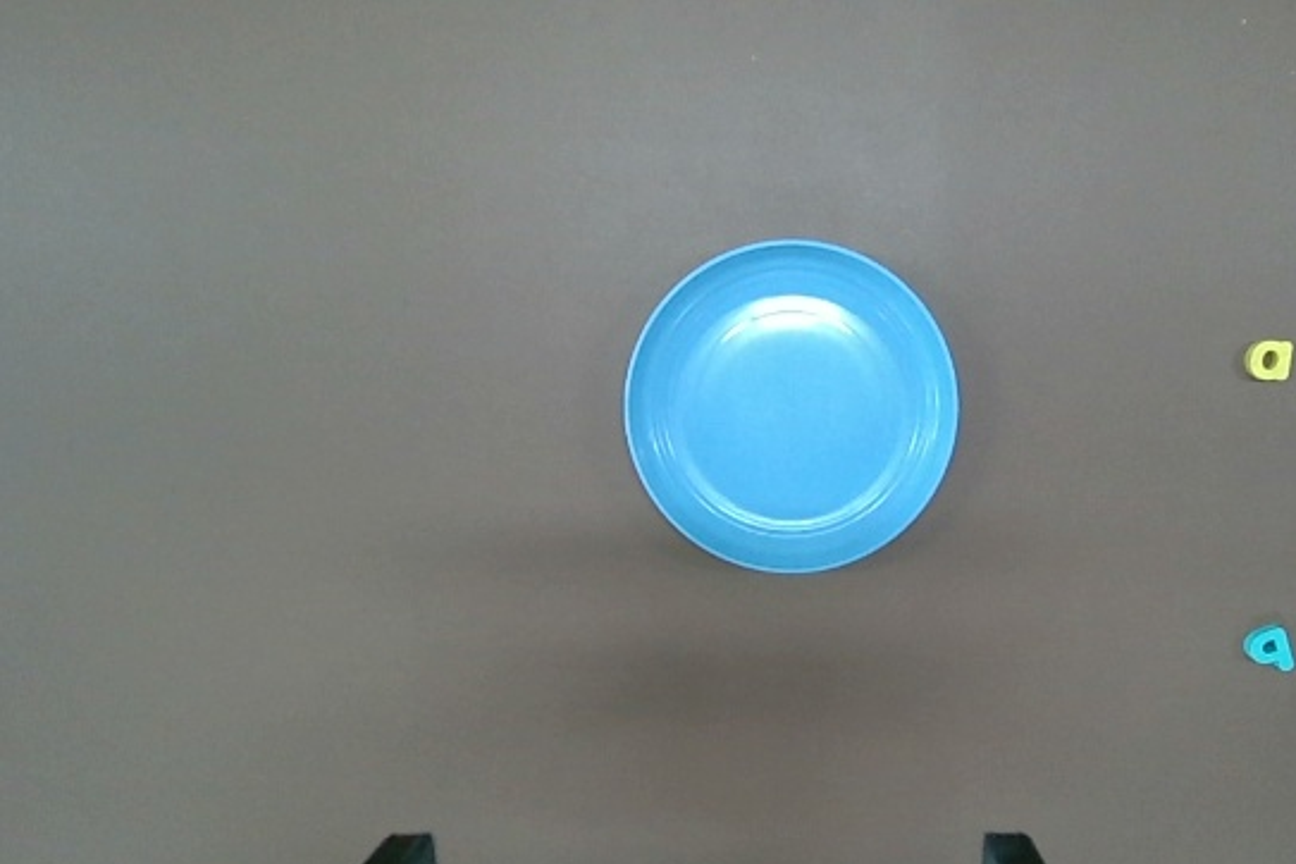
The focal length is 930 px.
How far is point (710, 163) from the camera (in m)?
0.547
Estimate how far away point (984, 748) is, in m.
0.613
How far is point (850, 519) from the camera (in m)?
0.571
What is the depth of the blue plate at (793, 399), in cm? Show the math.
Actual size ~ 19.7 cm
Edges: (791, 239), (791, 571)
Size in the image = 571 - 239 = 332 px
Depth = focal length * actual size / size in the image = 930 * 19.7 / 332 = 55.2 cm
